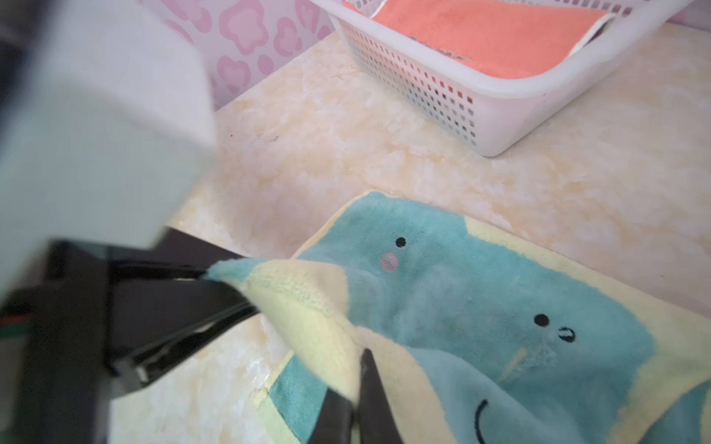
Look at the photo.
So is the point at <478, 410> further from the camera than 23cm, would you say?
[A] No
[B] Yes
[A] No
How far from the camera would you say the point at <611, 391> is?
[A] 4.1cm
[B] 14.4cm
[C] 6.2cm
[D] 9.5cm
[B] 14.4cm
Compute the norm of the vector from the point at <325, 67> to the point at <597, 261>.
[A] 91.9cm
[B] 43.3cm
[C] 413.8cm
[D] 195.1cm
[B] 43.3cm
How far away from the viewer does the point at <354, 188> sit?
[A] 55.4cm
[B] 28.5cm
[B] 28.5cm
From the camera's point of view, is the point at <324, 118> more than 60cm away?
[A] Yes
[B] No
[B] No
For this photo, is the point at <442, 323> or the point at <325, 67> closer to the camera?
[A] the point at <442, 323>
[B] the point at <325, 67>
[A] the point at <442, 323>
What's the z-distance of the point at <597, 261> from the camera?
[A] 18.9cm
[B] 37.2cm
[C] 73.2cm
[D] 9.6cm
[A] 18.9cm
